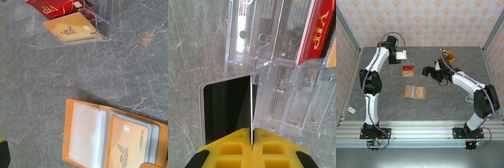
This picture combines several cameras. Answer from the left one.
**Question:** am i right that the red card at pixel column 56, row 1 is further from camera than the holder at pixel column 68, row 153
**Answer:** No

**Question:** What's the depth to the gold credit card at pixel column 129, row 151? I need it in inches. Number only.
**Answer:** 8.7

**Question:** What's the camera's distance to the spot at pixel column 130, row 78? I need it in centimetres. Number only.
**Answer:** 22.7

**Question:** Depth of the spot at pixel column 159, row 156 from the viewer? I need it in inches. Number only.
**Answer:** 7.7

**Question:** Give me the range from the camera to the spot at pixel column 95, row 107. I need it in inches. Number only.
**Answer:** 10.1

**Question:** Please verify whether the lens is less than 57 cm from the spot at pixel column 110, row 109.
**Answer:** Yes

